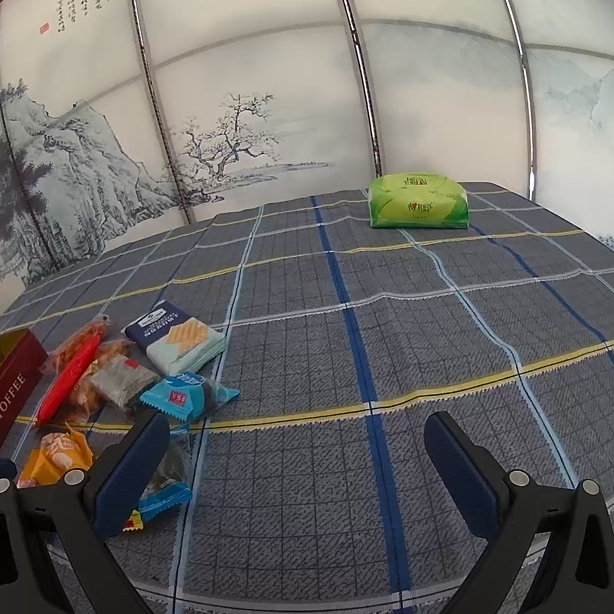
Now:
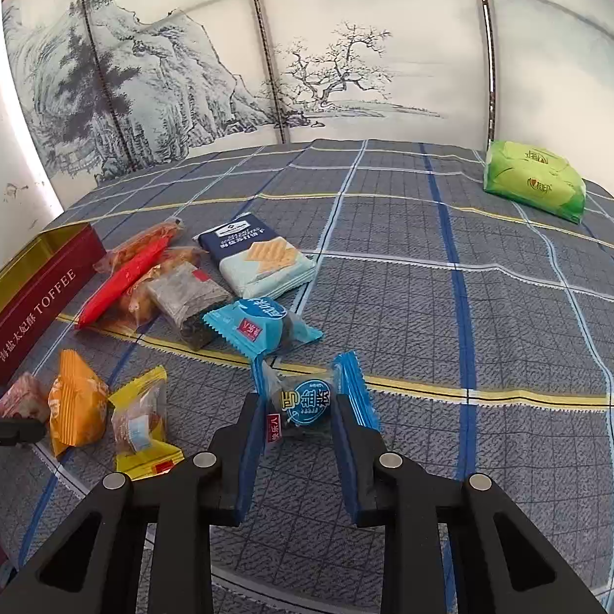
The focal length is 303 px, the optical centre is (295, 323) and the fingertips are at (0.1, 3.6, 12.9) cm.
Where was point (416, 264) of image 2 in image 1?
[311, 313]
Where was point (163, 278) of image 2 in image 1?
[102, 371]
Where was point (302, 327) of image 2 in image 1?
[221, 390]
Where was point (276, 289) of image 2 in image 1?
[195, 363]
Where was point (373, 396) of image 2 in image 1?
[288, 430]
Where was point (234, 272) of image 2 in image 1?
[159, 355]
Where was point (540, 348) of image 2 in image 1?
[434, 349]
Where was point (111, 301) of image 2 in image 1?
[62, 398]
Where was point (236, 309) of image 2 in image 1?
[164, 385]
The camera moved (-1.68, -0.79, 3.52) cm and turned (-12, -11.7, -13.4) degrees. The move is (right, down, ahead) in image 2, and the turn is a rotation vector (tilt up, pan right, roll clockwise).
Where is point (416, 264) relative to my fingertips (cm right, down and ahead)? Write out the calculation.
Same point in image 1: (311, 313)
Lens distortion: too large to triangulate
Depth by eye ≈ 20.8 cm
Right of the camera ≈ 8.9 cm
Down from the camera ≈ -4.4 cm
Offset = (right, down, depth) - fingertips = (8.9, -4.4, 20.8) - (0.1, 3.6, 12.9) = (8.8, -8.0, 7.9) cm
If I closed now, would that point be between the fingertips? no
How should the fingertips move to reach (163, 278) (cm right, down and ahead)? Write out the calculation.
Same point in image 1: (102, 371)
Lens distortion: too large to triangulate
Depth by eye ≈ 19.5 cm
Right of the camera ≈ -9.2 cm
Down from the camera ≈ -3.1 cm
Offset = (right, down, depth) - fingertips = (-9.2, -3.1, 19.5) - (0.1, 3.6, 12.9) = (-9.3, -6.7, 6.6) cm
If I closed now, would that point be between the fingertips? no
